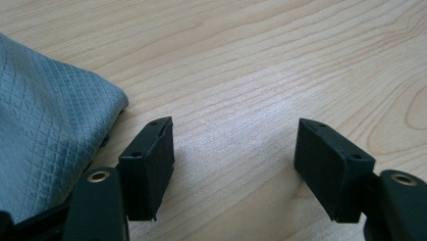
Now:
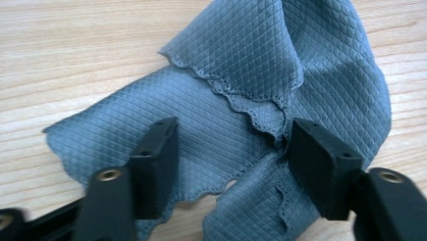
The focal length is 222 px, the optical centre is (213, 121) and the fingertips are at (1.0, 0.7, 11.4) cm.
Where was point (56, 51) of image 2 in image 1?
out of view
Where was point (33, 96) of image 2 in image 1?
out of view
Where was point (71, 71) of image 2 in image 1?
out of view
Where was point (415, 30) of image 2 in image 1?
[199, 30]
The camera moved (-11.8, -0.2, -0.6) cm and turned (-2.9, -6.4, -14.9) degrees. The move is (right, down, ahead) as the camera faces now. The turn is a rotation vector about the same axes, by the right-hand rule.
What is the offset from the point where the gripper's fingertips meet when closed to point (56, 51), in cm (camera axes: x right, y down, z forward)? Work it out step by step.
Match in image 1: out of view, so can't triangulate
Depth ≈ 13.9 cm
Right of the camera = (x - centre x) · depth / focal length = (56 - 213) · 13.9 / 222 = -9.8 cm
Down from the camera = (y - centre y) · depth / focal length = (51 - 121) · 13.9 / 222 = -4.4 cm
From the fingertips = (right, down, depth) - fingertips = (-9.8, -4.4, 13.9) - (1.0, 0.7, 11.4) = (-10.8, -5.1, 2.5) cm
Is that point where the fingertips would close? no
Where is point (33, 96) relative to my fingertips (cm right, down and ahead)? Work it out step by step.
Match in image 1: out of view, so can't triangulate
Depth ≈ 12.3 cm
Right of the camera = (x - centre x) · depth / focal length = (33 - 213) · 12.3 / 222 = -10.0 cm
Down from the camera = (y - centre y) · depth / focal length = (96 - 121) · 12.3 / 222 = -1.4 cm
From the fingertips = (right, down, depth) - fingertips = (-10.0, -1.4, 12.3) - (1.0, 0.7, 11.4) = (-11.0, -2.1, 0.9) cm
Is that point where the fingertips would close? no
